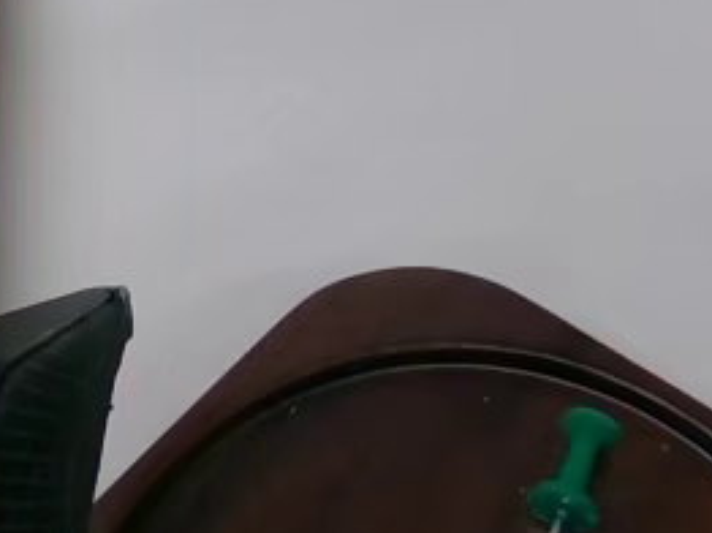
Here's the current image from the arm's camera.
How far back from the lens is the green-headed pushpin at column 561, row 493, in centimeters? 12.7 centimeters
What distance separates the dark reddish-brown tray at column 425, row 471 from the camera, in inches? 5.2 inches
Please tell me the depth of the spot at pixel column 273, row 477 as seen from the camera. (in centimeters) 13.0 centimeters
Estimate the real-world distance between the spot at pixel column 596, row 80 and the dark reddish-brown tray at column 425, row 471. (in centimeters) 7.9 centimeters
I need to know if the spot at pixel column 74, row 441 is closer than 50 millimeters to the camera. no
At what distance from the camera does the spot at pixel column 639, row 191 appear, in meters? 0.162 meters
